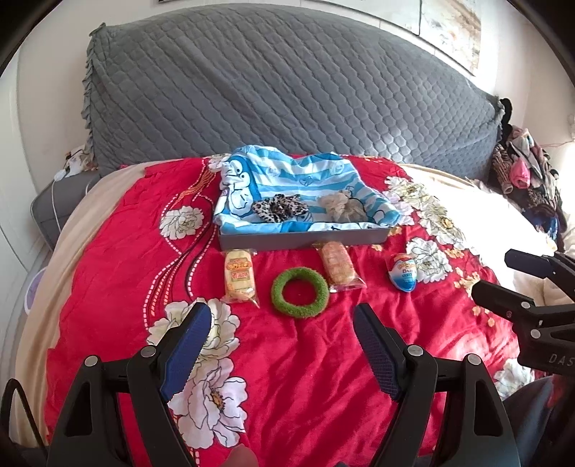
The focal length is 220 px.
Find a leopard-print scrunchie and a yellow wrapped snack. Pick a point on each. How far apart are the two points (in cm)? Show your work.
Leopard-print scrunchie: pixel (279, 208), depth ≈ 39.2 cm
Yellow wrapped snack: pixel (239, 277), depth ≈ 29.8 cm
Offset across the image ≈ 12.1 cm
Depth offset = 39.2 − 29.8 = 9.4 cm
Total distance = √(offset across the image² + depth offset²) = √(12.1² + 9.4²) = 15.3 cm
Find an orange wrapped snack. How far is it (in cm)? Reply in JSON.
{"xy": [338, 268], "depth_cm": 31.5}
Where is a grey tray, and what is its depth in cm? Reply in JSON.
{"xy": [306, 239], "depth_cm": 36.2}
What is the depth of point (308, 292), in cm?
30.7
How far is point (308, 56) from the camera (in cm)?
52.9
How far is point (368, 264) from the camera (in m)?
0.348
